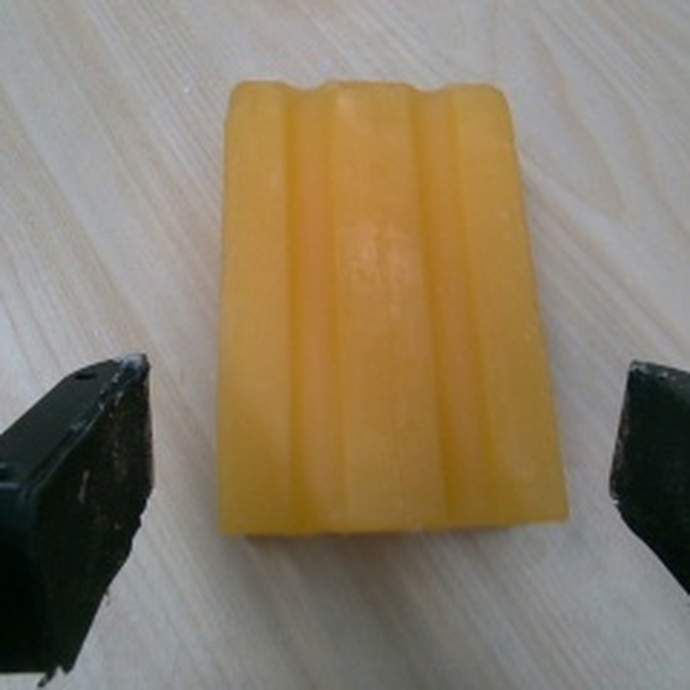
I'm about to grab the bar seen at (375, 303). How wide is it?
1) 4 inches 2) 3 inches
2
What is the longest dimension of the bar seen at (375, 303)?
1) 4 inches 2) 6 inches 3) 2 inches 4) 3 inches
1
